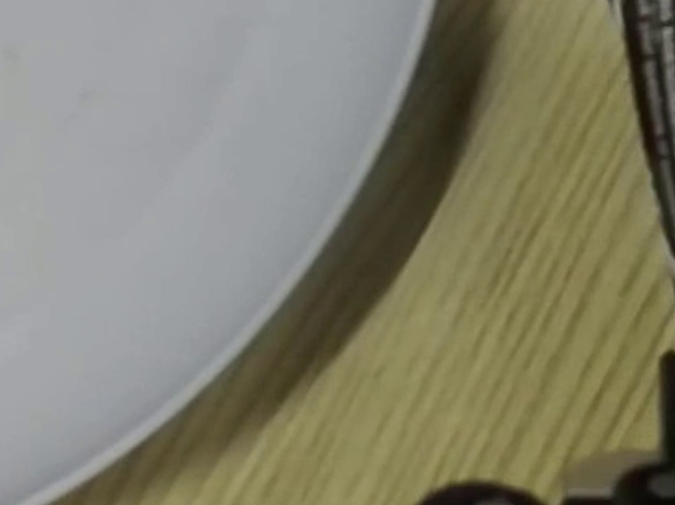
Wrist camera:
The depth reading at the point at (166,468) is 22.1 cm.
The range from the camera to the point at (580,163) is 21.3 cm.
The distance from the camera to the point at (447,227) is 21.6 cm.
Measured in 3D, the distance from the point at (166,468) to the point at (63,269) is 4.0 cm.
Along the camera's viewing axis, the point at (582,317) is 20.9 cm out.
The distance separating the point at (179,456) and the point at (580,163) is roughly 8.9 cm.
